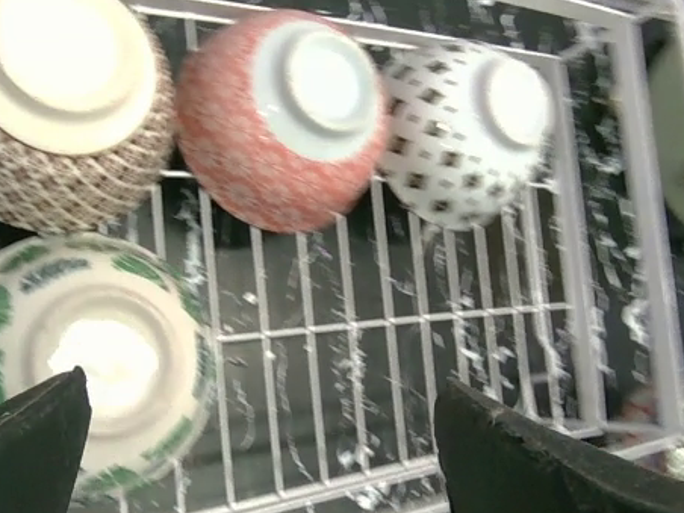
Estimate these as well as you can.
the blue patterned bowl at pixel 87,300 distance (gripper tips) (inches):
3.9
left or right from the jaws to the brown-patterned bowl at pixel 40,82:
left
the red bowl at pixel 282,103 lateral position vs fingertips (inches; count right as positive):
0.3
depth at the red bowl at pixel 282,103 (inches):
10.5
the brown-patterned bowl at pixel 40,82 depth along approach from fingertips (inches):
4.6
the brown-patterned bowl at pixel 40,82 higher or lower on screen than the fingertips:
higher
